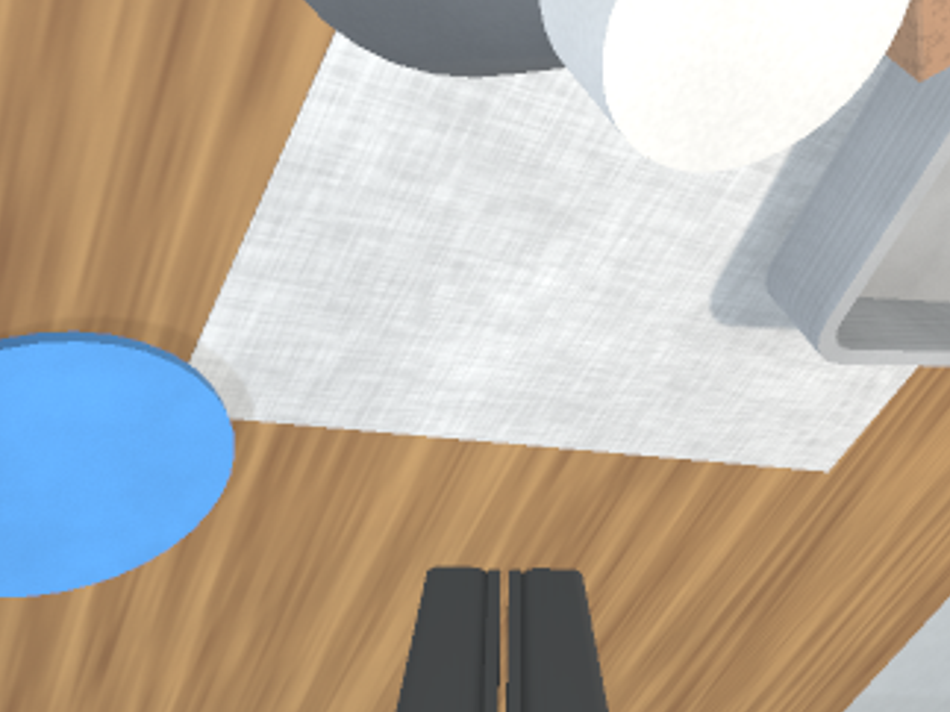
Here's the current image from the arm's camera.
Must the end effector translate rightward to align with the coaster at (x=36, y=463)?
no
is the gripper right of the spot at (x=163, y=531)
yes
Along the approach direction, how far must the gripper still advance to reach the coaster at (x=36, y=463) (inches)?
6.3
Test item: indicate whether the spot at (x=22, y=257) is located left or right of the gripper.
left
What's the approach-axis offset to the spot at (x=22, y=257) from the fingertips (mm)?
163
